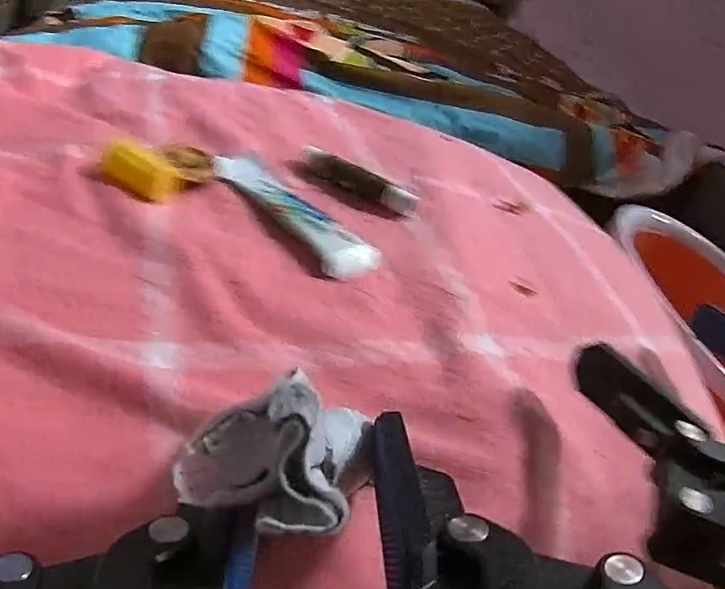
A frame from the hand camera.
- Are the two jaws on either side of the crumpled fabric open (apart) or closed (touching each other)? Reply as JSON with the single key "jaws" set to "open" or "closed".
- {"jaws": "open"}
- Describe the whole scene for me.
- A pink cloth with white lines covers a surface, with a yellow block, a white tube and a dark cylinder lying on it. Black gripper parts reach in from the bottom around a crumpled grey and white piece of fabric. A patterned, multicoloured fabric is behind, and part of a white-rimmed container with an orange-red inside shows at the right.
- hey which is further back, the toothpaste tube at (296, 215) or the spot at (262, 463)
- The toothpaste tube.
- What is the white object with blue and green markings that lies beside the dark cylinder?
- It looks like a tube of toothpaste.
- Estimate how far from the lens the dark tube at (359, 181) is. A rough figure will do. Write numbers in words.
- Twenty-two centimetres.
